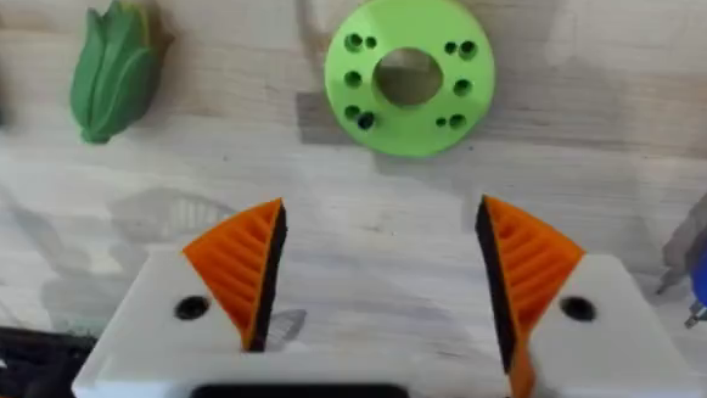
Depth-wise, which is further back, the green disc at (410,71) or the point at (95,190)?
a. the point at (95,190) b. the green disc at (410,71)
a
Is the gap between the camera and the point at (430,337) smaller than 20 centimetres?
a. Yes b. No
b
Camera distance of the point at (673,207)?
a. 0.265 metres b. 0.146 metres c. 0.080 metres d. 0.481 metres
a
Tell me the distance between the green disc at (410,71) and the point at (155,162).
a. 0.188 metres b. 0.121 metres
a
